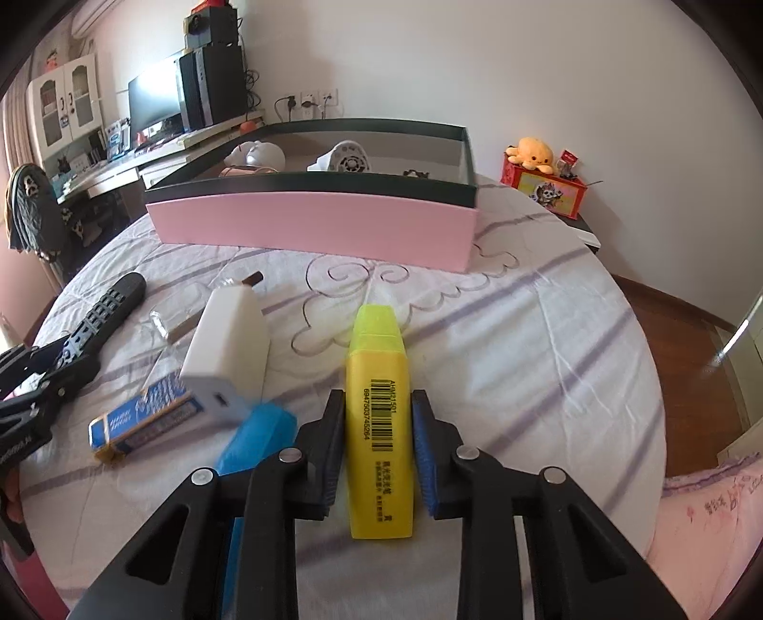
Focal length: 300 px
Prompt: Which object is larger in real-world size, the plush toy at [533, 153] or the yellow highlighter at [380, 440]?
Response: plush toy

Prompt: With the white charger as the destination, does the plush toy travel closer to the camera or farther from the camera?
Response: closer

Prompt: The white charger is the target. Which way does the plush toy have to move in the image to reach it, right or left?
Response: left

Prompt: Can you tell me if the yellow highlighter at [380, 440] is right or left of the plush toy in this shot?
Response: left

